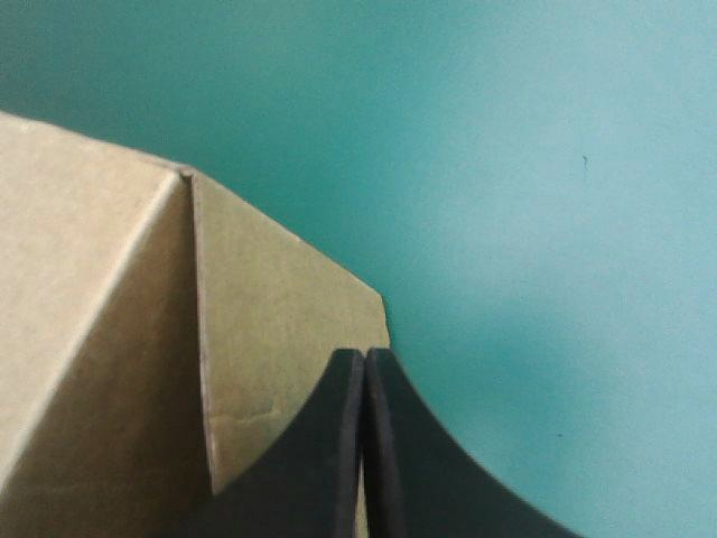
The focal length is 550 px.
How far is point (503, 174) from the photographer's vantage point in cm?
27.7

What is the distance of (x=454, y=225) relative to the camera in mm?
281

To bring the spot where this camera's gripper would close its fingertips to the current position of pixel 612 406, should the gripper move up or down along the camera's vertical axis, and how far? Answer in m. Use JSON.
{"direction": "down", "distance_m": 0.041}

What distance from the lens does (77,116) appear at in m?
0.35

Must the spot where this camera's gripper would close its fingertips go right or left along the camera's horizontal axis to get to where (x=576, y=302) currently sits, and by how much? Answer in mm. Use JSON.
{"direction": "right", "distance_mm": 101}

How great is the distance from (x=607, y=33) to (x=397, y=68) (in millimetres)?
104

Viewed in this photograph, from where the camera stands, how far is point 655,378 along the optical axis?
0.25 m

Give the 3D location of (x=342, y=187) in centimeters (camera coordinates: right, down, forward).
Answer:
(-0.8, -3.0, 29.9)

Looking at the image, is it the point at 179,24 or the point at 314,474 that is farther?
the point at 179,24

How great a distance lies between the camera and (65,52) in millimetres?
364

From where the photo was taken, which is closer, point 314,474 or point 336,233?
point 314,474

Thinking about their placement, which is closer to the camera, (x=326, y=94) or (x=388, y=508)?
(x=388, y=508)

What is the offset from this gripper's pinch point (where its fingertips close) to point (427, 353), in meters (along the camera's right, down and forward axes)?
(0.034, 0.023, 0.153)

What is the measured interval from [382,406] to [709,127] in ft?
0.78

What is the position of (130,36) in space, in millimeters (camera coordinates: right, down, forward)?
(-143, -130, 351)

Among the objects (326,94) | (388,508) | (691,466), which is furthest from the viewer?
(326,94)

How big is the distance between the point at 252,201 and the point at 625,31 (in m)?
0.21

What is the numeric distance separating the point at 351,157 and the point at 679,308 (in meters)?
0.17

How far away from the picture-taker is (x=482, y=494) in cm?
6.9

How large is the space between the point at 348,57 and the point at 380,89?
2.7 cm

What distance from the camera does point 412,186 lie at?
0.950 feet

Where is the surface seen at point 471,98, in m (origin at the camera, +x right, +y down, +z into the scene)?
(0.059, -0.075, 0.286)

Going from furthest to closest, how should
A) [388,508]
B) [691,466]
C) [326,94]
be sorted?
[326,94], [691,466], [388,508]

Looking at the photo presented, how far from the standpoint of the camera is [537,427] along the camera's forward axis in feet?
0.84

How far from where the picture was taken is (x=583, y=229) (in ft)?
0.86

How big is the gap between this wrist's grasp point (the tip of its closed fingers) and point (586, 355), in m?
0.17

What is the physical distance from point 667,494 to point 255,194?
245mm
